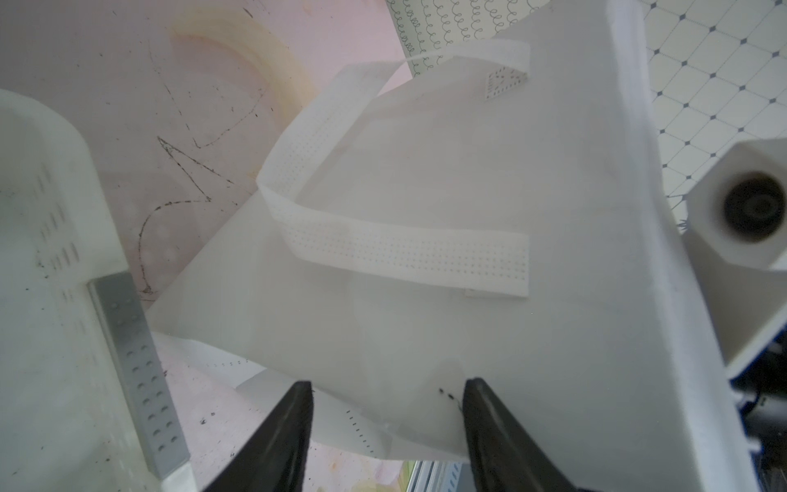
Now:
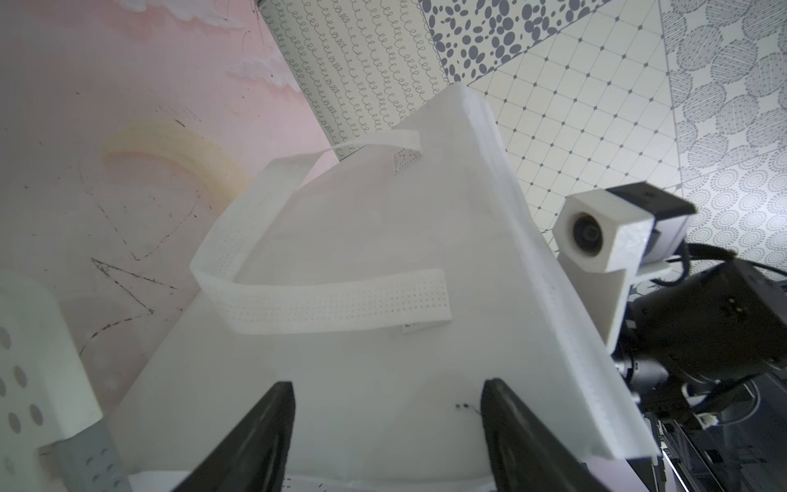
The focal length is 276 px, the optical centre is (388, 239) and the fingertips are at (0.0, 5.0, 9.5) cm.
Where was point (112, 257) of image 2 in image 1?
[175, 139]
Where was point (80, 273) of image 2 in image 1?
[147, 149]
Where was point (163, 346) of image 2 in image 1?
[218, 236]
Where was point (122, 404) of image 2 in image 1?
[180, 276]
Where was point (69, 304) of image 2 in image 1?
[137, 174]
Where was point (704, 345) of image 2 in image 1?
out of view
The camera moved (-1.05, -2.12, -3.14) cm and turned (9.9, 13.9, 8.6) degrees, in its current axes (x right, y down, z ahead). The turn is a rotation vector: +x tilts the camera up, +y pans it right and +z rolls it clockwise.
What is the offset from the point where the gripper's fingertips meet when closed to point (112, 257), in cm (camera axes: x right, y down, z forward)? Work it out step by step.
Same point in image 1: (175, 139)
Lens distortion: small
Corrected for the turn = (175, 139) rotated by (-9.9, -13.9, -8.6) degrees = (41, 216)
Shift in x = 41 − 112 = -71 px
Pixels from centre = 41 − 388 = -347 px
Depth = (focal length × move right − pixels from centre × move ahead) ÷ shift = (276 × (-1.05) − (-347) × (-3.14)) ÷ (-71) = (-289.8 − 1089.58) ÷ (-71) = -1379.38 ÷ (-71) = 19.4 cm
Right of the camera = (x − centre x) × depth ÷ focal length = (112 − 388) × 19.4 ÷ 276 = -19.4 cm
Down from the camera = (y − centre y) × depth ÷ focal length = (257 − 239) × 19.4 ÷ 276 = 1.3 cm
From the fingertips = (right, down, depth) − fingertips = (-19.4, 1.3, 19.4) − (0.0, 5.0, 9.5) = (-19.4, -3.7, 9.9) cm
If I closed now, would that point be between the fingertips? no
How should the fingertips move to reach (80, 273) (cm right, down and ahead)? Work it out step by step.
Same point in image 1: (147, 149)
Lens distortion: small
Corrected for the turn = (147, 149) rotated by (-9.9, -13.9, -8.6) degrees = (-4, 232)
Shift in x = -4 − 80 = -84 px
Pixels from centre = -4 − 388 = -392 px
Depth = (focal length × move right − pixels from centre × move ahead) ÷ shift = (276 × (-1.05) − (-392) × (-3.14)) ÷ (-84) = (-289.8 − 1230.88) ÷ (-84) = -1520.68 ÷ (-84) = 18.1 cm
Right of the camera = (x − centre x) × depth ÷ focal length = (80 − 388) × 18.1 ÷ 276 = -20.2 cm
Down from the camera = (y − centre y) × depth ÷ focal length = (273 − 239) × 18.1 ÷ 276 = 2.2 cm
From the fingertips = (right, down, depth) − fingertips = (-20.2, 2.2, 18.1) − (0.0, 5.0, 9.5) = (-20.2, -2.8, 8.6) cm
If I closed now, would that point be between the fingertips? no
